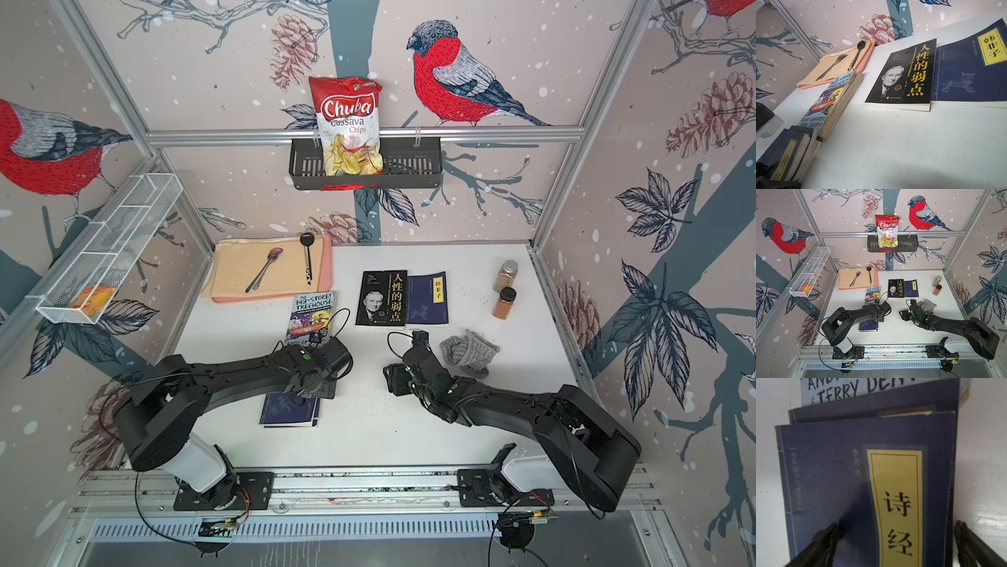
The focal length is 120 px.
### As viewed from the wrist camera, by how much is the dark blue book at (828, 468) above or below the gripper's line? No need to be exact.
up by 4 cm

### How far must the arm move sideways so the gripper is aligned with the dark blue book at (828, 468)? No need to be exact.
left by 5 cm

